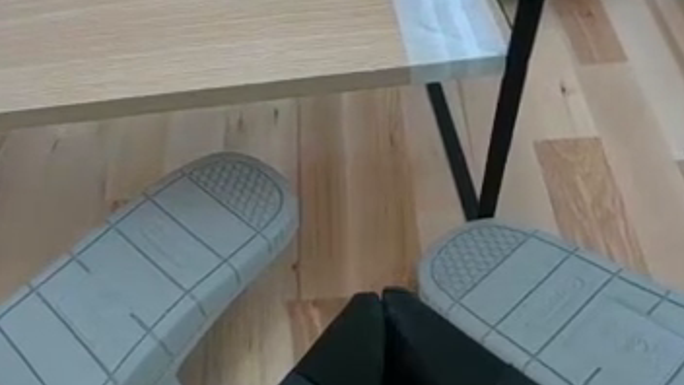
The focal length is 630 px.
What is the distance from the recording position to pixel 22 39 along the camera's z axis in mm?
306

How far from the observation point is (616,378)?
0.275 metres

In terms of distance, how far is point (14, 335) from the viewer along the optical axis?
29.9 centimetres

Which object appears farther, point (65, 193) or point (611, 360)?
point (65, 193)

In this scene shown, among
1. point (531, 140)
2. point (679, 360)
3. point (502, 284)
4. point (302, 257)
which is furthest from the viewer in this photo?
point (531, 140)

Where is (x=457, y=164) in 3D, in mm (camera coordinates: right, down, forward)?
(77, -19, 425)

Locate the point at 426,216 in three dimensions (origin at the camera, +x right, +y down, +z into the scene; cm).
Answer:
(5.4, 1.6, 40.2)

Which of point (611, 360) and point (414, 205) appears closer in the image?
point (611, 360)

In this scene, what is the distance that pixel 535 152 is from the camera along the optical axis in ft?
1.424

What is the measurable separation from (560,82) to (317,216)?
216mm

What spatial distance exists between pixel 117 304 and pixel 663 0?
49.3 centimetres

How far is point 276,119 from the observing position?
1.535 ft

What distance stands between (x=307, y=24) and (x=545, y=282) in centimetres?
17.5

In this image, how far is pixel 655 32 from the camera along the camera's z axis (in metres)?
0.509

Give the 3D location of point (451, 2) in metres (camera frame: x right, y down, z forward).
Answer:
(0.052, -0.090, 0.304)

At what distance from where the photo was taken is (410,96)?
18.70 inches

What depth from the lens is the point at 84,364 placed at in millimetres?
285

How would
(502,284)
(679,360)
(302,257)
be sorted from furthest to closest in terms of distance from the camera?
(302,257) > (502,284) > (679,360)

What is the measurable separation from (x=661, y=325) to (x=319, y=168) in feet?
0.756

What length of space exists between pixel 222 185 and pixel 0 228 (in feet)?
0.602

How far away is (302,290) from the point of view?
370mm

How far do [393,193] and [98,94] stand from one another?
20.3 cm
